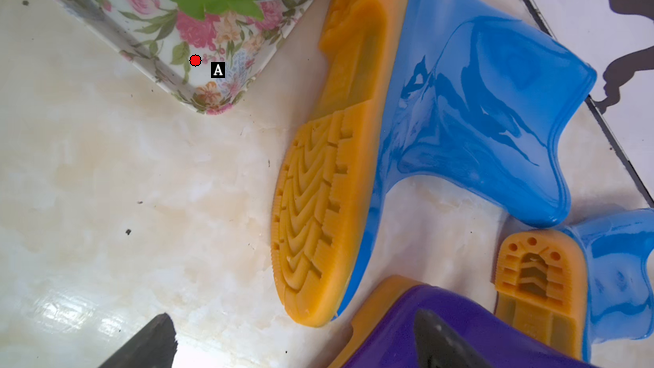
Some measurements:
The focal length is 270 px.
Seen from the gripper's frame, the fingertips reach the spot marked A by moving 2.4 inches to the left, 3.0 inches up and 5.0 inches forward.
